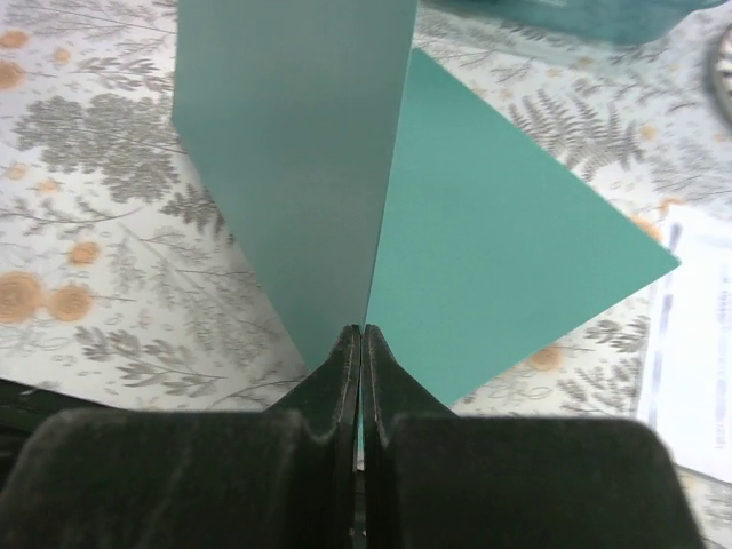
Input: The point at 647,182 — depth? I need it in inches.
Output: approx. 16.4in
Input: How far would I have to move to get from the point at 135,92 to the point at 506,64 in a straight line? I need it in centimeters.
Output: approx. 34.8cm
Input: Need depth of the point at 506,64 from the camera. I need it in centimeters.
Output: approx. 44.2cm
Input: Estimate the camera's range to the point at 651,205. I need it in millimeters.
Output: approx. 408mm
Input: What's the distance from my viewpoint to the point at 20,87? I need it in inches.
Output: approx. 14.9in
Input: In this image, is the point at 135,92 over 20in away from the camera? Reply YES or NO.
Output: NO
